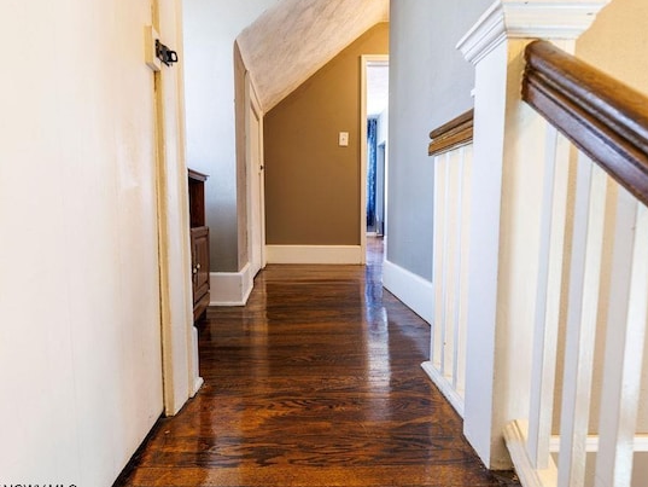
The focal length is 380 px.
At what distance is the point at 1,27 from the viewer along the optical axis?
470 millimetres

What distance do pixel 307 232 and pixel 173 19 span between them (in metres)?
2.83

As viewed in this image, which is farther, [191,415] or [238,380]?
[238,380]

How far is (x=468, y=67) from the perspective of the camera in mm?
1530

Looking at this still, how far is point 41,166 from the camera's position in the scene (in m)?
0.54

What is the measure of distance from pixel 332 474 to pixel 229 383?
1.74 feet

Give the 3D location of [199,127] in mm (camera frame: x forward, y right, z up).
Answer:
(2122, -700, 650)

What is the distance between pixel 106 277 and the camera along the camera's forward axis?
733 millimetres

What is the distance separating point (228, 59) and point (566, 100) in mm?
1878

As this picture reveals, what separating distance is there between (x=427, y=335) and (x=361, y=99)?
2.70m

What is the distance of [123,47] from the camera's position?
31.8 inches

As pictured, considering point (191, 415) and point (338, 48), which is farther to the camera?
point (338, 48)

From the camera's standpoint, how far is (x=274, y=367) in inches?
53.4

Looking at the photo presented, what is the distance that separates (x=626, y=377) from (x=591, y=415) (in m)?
0.71

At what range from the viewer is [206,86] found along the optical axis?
208 centimetres

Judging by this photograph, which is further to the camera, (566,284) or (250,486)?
(566,284)

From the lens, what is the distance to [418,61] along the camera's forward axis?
215 centimetres

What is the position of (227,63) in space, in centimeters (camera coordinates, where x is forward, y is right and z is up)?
(207, -53, 98)

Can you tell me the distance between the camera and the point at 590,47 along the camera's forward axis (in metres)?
1.04

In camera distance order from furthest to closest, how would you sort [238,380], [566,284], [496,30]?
[238,380], [566,284], [496,30]

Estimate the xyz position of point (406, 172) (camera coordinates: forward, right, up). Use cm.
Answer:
(236, 50, 43)

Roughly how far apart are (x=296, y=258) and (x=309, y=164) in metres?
0.94

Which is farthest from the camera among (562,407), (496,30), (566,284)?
(566,284)
